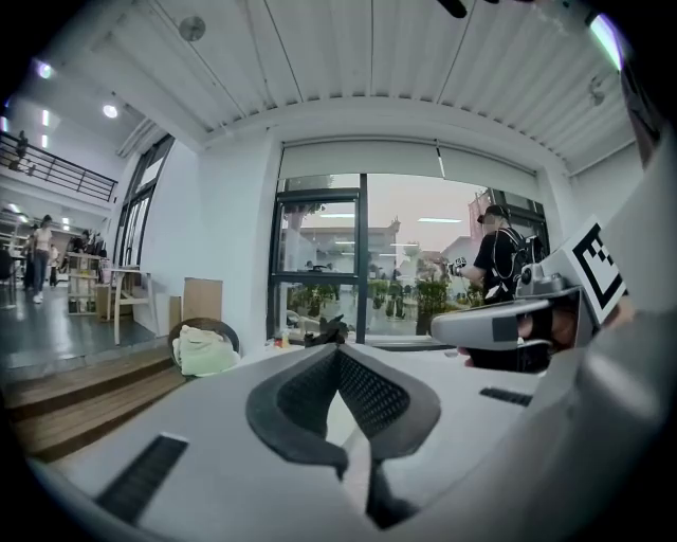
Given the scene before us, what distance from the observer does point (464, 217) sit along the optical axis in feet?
4.623

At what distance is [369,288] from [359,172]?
115.6cm

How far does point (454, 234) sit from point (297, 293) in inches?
68.42

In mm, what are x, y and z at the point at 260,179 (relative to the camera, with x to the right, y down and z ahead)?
(-730, -854, 1341)

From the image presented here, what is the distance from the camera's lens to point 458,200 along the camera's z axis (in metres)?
1.419

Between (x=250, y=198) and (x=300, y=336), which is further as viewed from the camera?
(x=300, y=336)

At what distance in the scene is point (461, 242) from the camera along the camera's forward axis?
140.6 centimetres

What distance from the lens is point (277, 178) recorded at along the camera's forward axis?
1.576 metres

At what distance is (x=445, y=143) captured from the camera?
1.342 meters

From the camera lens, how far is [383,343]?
1411mm

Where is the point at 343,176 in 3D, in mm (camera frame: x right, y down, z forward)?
(68, -960, 1537)

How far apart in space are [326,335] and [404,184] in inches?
64.49

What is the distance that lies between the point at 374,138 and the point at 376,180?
51.8 cm

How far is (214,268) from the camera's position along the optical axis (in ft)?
4.408

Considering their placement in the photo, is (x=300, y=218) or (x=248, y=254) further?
(x=300, y=218)

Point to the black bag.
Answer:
(316,335)

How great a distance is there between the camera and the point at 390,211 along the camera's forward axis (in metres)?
1.487

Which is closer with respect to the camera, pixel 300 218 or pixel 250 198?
pixel 250 198
